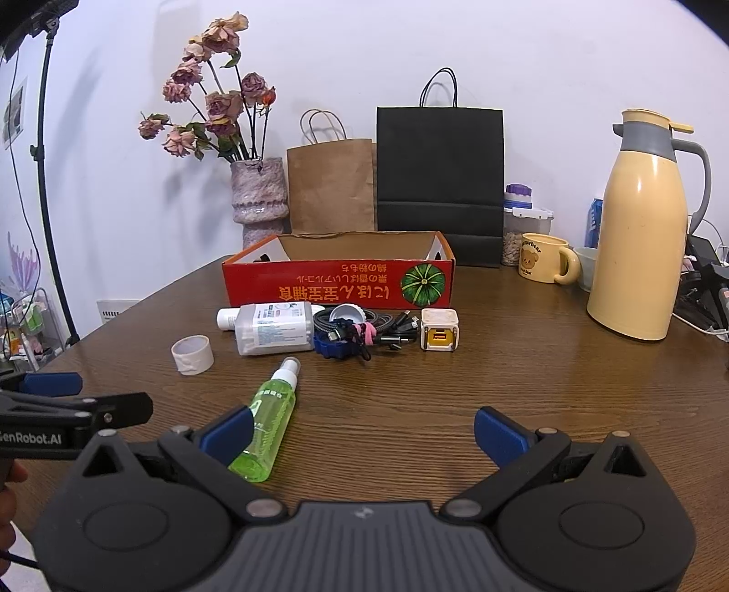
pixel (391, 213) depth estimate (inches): 25.6
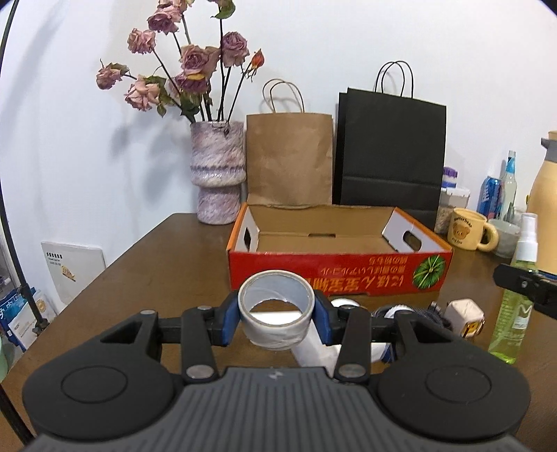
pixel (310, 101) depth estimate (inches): 23.3
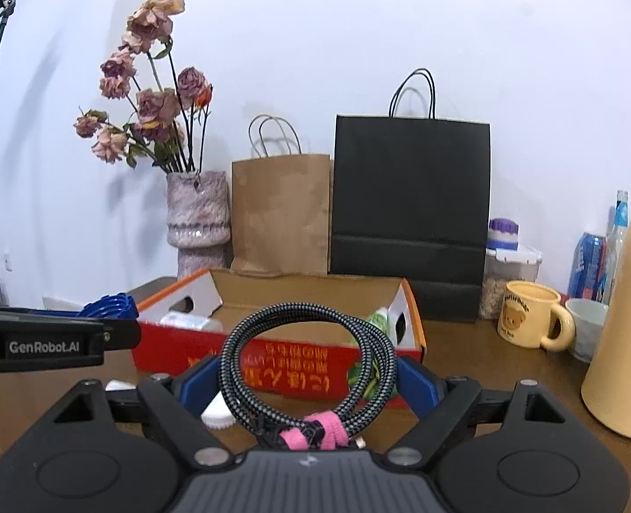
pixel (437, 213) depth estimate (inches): 19.0
